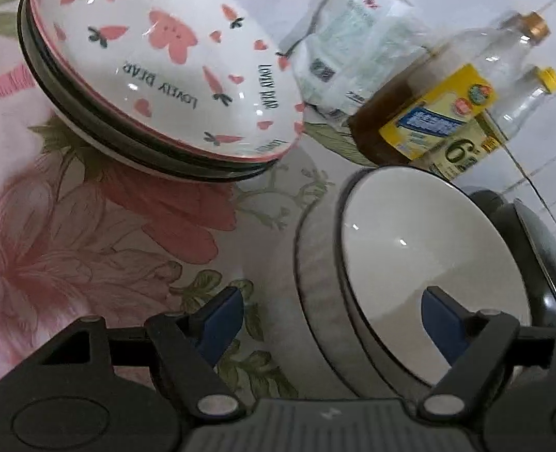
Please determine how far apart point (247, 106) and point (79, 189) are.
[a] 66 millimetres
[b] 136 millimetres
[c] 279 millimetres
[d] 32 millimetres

b

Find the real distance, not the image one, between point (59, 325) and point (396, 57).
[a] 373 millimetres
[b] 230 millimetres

a

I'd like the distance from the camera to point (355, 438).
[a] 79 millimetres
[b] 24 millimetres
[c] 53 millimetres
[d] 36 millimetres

c

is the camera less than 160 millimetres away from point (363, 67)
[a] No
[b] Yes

a

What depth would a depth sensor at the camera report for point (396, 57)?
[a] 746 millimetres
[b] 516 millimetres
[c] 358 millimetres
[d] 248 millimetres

c

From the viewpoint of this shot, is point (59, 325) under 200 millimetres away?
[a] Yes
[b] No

a

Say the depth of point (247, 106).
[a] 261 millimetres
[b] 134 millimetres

a

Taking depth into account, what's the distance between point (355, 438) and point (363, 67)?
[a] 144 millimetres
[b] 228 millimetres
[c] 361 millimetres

c

